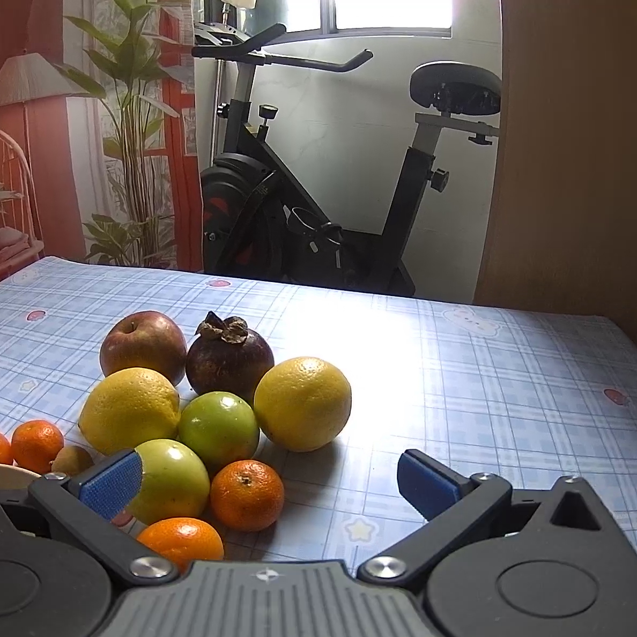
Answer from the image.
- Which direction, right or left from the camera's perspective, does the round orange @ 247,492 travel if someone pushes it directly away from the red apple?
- right
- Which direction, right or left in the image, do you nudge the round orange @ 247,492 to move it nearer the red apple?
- left
